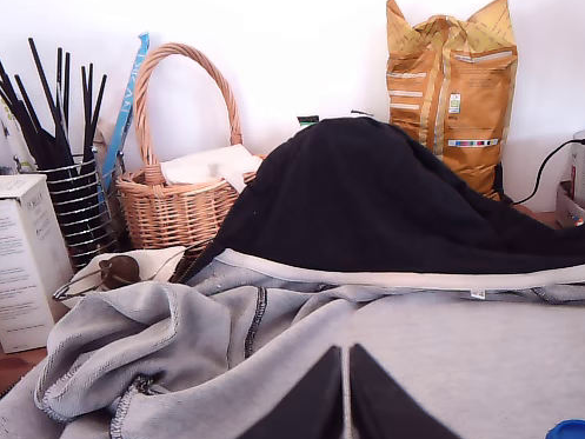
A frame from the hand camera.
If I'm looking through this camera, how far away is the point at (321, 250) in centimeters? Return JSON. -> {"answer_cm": 56.9}
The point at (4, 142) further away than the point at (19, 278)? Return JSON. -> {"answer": true}
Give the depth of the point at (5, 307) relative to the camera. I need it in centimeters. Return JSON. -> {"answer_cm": 54.1}
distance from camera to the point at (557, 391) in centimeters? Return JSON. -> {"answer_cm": 36.4}
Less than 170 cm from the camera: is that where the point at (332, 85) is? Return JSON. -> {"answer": true}
